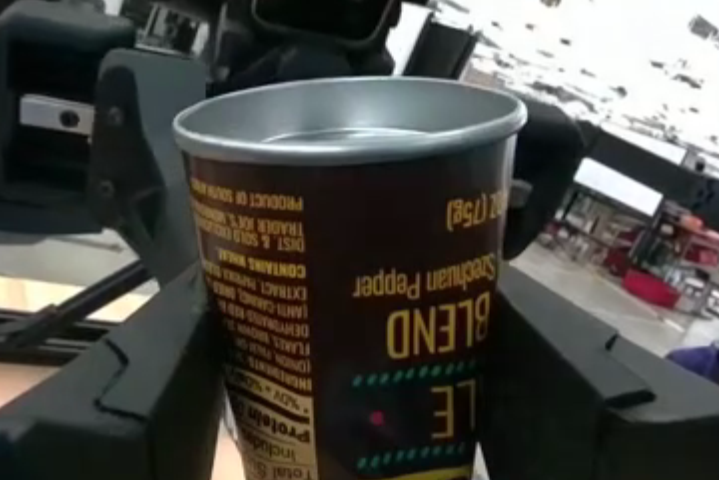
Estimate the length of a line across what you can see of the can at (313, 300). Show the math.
True span ~ 3.7 cm
Edges: (212, 300), (494, 300)
Span in pixels = 494 - 212 = 282 px
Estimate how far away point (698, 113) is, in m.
3.92
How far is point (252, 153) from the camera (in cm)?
7.3
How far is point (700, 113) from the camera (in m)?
3.91
